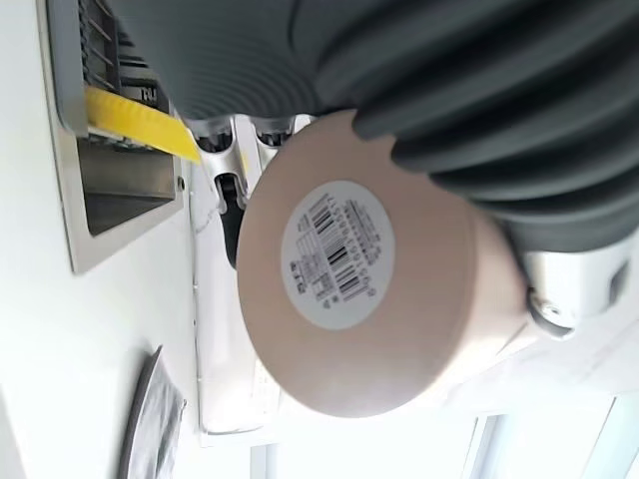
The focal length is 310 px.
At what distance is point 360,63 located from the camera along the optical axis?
0.05 metres

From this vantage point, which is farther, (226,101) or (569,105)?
(226,101)

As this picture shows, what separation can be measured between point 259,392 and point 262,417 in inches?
3.61

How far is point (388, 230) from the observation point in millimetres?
74

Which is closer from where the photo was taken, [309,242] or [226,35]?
[226,35]

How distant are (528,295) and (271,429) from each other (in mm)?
973

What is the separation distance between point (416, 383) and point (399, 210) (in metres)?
0.04

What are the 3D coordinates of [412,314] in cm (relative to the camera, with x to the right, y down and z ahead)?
(2.0, 1.3, 7.1)

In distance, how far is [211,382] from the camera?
0.80 m

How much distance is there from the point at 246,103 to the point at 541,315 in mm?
92

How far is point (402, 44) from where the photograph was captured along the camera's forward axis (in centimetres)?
4.7

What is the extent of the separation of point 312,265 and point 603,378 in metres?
1.42

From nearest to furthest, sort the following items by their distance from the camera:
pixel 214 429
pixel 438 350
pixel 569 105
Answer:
pixel 569 105, pixel 438 350, pixel 214 429

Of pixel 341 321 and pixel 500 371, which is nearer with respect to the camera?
pixel 341 321

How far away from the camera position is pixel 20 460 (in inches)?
6.06

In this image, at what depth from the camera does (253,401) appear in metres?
0.85

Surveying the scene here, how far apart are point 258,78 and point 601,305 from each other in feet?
0.32

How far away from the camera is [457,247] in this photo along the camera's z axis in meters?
0.07

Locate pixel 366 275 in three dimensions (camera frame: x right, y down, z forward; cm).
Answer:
(1.1, 0.5, 7.8)

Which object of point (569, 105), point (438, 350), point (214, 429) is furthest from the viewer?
point (214, 429)

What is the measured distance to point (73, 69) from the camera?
15.3cm

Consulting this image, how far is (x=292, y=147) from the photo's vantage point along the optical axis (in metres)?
0.09

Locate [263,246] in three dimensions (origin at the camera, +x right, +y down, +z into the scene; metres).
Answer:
(-0.020, -0.003, 0.099)
